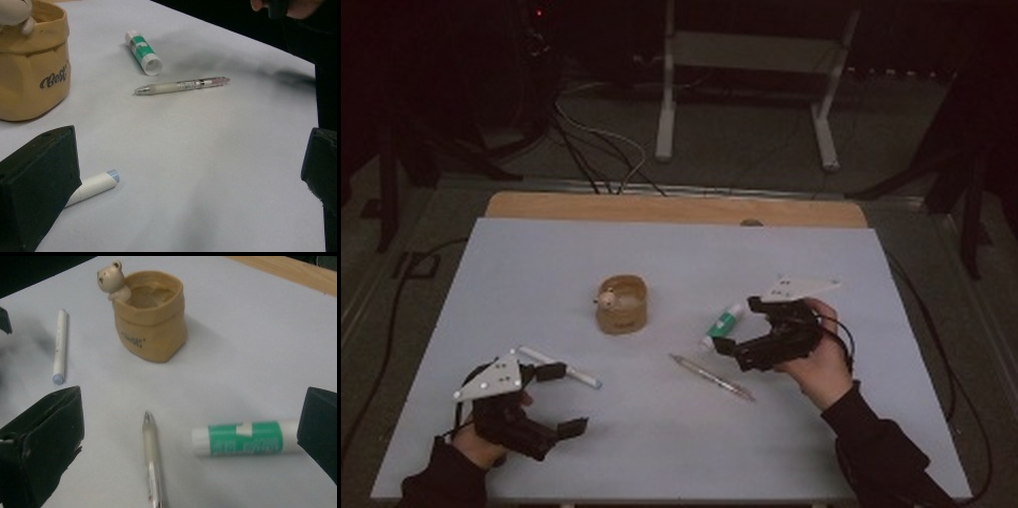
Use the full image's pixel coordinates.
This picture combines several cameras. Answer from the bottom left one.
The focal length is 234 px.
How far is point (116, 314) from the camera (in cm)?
25.0
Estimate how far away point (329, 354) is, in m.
0.253
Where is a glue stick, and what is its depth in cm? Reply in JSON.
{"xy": [244, 437], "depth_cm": 18.4}
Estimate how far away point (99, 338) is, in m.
0.319
